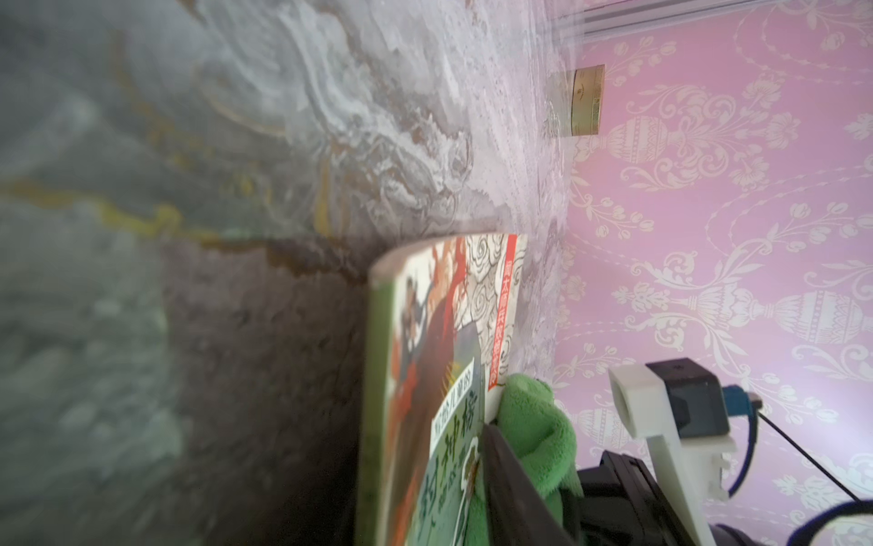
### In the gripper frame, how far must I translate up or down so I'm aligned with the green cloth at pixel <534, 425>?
down by 3.2 inches

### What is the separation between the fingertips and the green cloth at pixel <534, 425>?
4.9 inches

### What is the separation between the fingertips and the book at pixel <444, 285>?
1.8 inches

